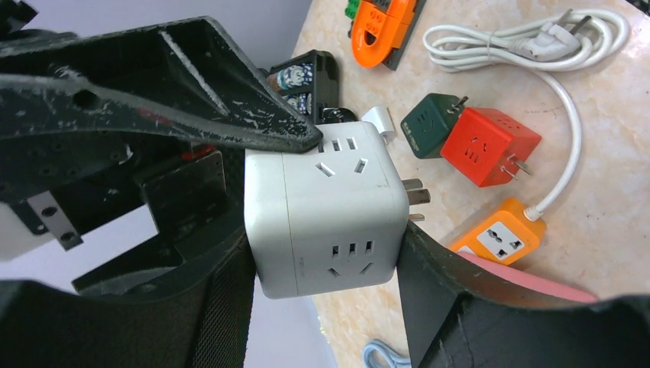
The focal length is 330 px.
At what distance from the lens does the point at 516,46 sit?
31.2 cm

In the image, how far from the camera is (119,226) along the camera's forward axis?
2.213ft

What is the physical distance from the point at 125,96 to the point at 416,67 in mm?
408

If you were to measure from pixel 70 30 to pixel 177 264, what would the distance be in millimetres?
618

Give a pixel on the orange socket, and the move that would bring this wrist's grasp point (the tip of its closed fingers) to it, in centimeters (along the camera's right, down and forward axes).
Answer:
[497, 238], offset (17.1, 3.6, 18.8)

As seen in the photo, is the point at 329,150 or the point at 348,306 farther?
the point at 348,306

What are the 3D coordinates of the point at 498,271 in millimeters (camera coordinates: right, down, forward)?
(173, 89, 338)

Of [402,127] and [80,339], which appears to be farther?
[402,127]

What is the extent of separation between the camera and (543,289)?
0.313 metres

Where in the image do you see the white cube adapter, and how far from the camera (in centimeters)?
(329, 192), 11.5 centimeters

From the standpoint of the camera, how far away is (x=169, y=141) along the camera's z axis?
191mm

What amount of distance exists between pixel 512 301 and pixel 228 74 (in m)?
0.135

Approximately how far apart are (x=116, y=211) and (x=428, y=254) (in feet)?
0.580

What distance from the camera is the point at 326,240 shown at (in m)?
0.114

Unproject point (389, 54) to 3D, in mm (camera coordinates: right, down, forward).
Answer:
(84, -184, 471)

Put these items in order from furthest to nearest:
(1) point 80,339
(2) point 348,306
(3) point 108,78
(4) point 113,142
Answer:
(2) point 348,306, (4) point 113,142, (3) point 108,78, (1) point 80,339

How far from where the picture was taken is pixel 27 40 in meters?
0.115

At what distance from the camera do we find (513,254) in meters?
0.330

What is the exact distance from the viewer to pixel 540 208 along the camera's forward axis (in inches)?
12.39
